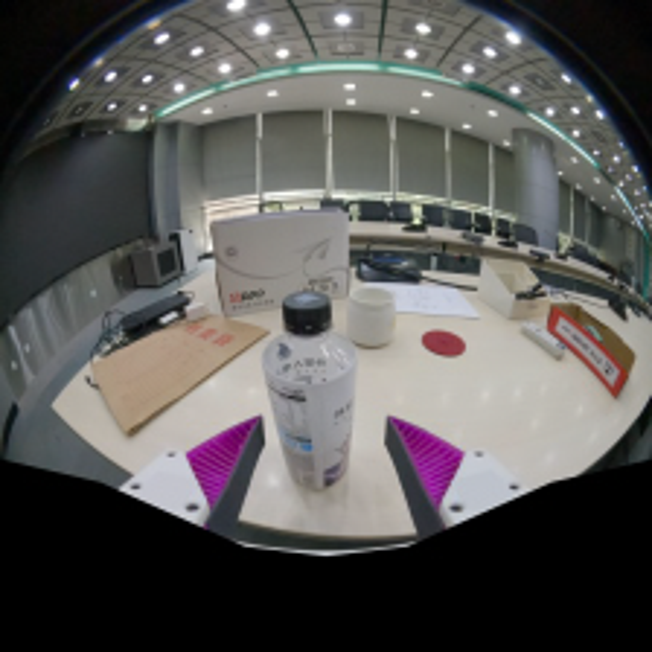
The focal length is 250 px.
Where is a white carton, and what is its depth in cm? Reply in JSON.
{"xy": [263, 260], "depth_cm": 53.4}
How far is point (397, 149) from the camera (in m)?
4.308
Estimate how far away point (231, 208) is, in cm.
463.3
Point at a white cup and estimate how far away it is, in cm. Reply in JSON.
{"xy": [371, 309], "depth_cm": 41.6}
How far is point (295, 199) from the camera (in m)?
4.707
